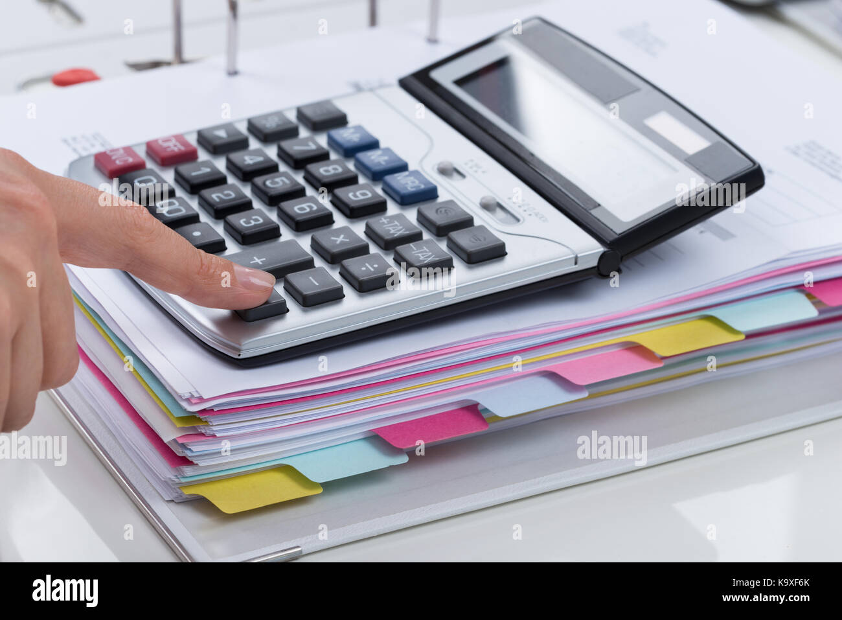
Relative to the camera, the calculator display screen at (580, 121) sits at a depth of 49.9 cm.
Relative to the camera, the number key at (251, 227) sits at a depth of 45.6 cm.
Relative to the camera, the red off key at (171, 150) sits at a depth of 49.1 cm.
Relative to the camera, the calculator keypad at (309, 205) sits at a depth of 46.7 cm.
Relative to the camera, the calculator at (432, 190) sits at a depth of 47.6 cm.
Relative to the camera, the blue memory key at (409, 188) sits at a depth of 47.5 cm.
